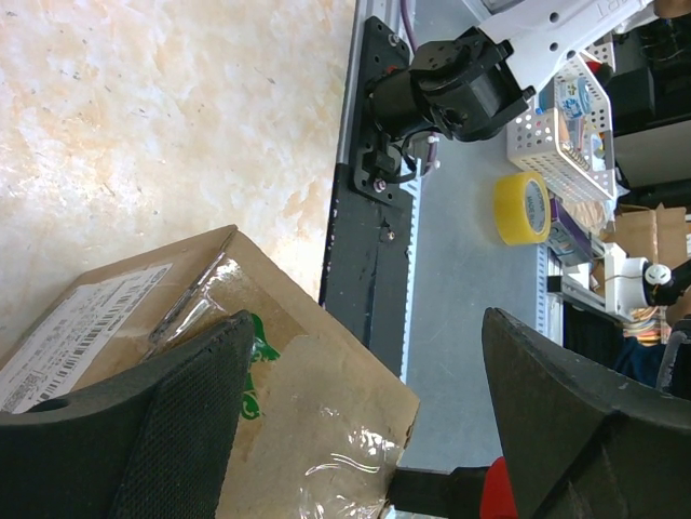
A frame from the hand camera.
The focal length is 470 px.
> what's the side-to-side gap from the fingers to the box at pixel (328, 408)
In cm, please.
1.4 cm left.
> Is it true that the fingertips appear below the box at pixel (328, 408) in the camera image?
No.
